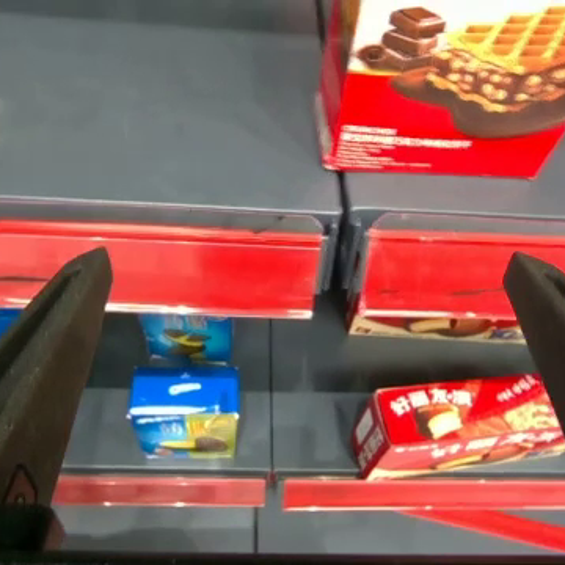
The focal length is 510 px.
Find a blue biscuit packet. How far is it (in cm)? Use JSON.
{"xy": [185, 399], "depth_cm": 45.9}
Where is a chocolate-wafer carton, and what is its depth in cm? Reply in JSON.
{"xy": [460, 80], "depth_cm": 19.3}
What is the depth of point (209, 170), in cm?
22.6
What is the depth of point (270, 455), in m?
0.556
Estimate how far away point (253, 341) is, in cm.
62.6
